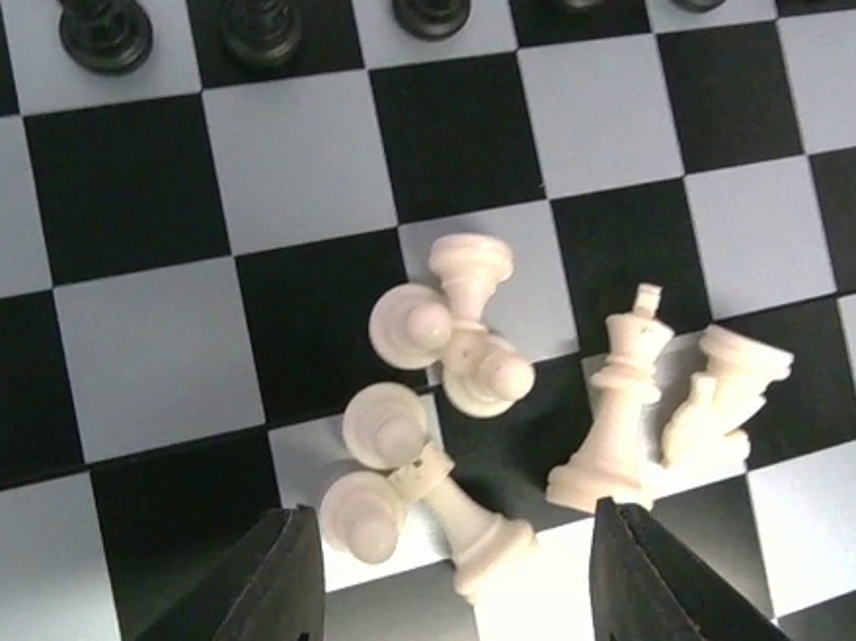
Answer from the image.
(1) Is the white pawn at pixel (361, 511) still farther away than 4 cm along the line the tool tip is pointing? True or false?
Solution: false
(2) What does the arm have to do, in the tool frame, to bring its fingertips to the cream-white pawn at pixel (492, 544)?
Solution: Move the gripper 0.006 m to the right, 0.030 m down and 0.031 m forward.
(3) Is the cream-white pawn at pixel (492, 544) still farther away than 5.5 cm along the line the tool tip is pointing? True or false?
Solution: false
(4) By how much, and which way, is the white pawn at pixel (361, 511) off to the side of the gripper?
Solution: Looks like 0.016 m to the left.
